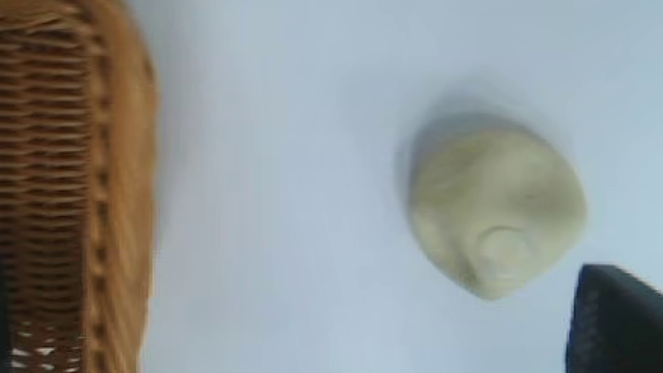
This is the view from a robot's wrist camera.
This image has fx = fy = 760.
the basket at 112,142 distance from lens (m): 0.218
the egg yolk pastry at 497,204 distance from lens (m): 0.257
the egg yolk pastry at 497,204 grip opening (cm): 6.1
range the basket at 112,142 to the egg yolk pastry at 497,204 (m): 0.128
